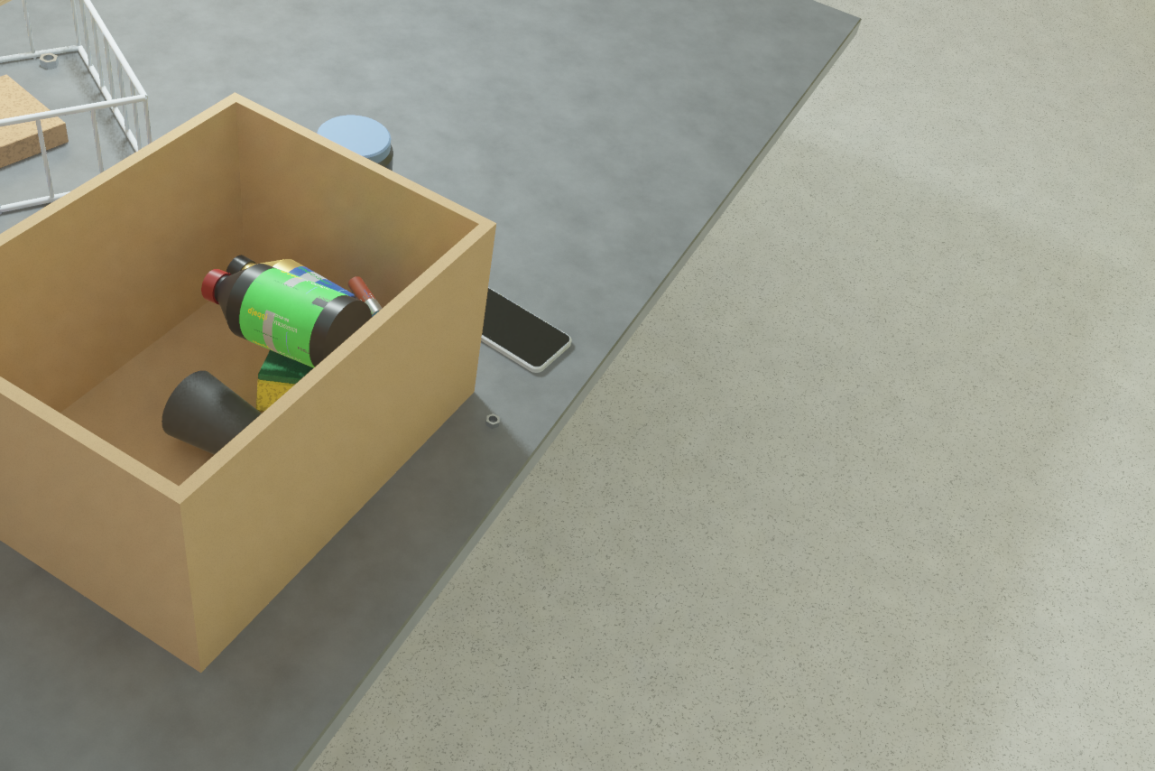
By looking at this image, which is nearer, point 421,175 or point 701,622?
point 421,175

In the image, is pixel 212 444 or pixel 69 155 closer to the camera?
pixel 212 444

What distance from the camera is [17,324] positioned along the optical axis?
105.4 cm

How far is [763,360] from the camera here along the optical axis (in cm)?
230.8

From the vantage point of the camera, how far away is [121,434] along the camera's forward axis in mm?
1155

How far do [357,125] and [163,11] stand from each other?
1.609ft

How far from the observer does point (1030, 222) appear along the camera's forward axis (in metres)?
2.755

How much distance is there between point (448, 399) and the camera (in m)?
1.209

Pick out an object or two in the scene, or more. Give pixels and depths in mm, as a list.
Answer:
- cup (206, 413): 1111 mm
- nut (49, 60): 1531 mm

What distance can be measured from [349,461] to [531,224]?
1.627 ft

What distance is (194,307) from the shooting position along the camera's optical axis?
1.276 metres

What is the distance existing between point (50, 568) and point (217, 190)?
397mm

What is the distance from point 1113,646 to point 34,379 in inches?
64.68

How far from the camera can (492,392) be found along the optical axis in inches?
49.94

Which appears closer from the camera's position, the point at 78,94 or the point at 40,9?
the point at 78,94

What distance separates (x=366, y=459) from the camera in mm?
1100

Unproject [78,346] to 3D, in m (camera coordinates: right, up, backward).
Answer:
(-0.460, 0.036, -1.139)

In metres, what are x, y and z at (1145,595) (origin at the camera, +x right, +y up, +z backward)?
(0.941, -0.348, -2.051)
